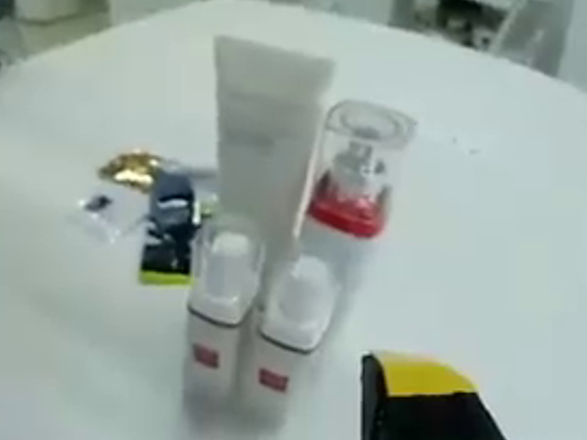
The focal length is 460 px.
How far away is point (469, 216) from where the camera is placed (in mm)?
454

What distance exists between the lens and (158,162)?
45.1cm

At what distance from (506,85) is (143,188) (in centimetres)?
76.5

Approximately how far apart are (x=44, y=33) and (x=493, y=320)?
3.539 m

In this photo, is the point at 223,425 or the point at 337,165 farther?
the point at 223,425

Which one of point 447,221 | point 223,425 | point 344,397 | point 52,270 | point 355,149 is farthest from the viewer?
point 447,221

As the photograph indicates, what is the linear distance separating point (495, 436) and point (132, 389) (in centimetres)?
22.9

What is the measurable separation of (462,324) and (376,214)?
18.2 cm

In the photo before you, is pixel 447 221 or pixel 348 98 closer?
pixel 447 221

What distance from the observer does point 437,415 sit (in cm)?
8.9

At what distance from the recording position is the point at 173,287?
12.83 inches

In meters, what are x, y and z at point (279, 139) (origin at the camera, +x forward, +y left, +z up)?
(0.219, 0.006, 0.039)

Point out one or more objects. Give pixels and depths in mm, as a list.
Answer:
- upright tube (262, 143): 223 mm

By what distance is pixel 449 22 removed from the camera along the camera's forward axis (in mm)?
2893

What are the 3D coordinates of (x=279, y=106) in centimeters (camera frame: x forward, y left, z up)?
(21.1, 0.6, 5.3)

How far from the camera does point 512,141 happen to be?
0.624 metres

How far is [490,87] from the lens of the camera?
2.646 feet

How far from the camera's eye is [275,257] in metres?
0.258
